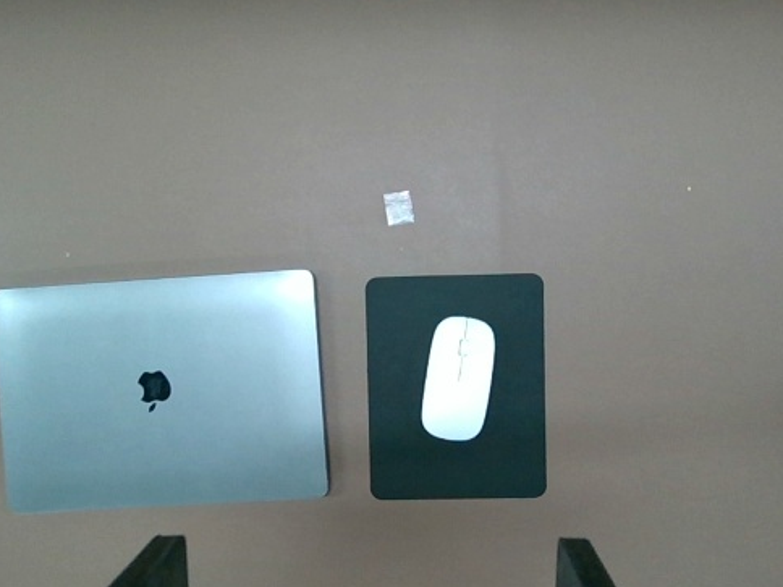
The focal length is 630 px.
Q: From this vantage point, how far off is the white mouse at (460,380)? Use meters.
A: 0.563 meters
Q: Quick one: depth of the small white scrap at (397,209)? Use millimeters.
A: 575 millimeters
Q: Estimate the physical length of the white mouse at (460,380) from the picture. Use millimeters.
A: 113 millimeters
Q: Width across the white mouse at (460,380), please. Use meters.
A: 0.060 meters
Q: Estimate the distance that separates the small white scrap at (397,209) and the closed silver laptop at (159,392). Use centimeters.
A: 27.5 centimeters
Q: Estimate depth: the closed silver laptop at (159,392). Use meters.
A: 0.574 meters
